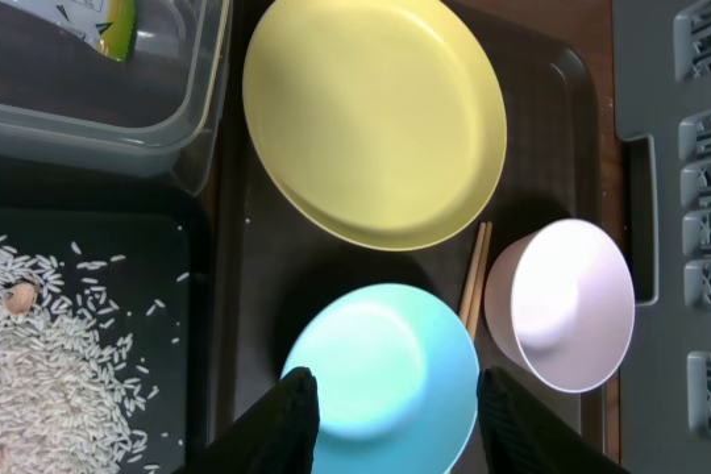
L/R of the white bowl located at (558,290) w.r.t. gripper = right
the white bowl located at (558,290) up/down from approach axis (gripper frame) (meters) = down 0.117
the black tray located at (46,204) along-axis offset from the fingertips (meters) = 0.121
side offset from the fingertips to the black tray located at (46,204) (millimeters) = left 169
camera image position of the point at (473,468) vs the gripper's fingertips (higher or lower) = lower
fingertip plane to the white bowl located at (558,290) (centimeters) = 22.0
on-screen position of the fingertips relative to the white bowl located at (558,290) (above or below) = below
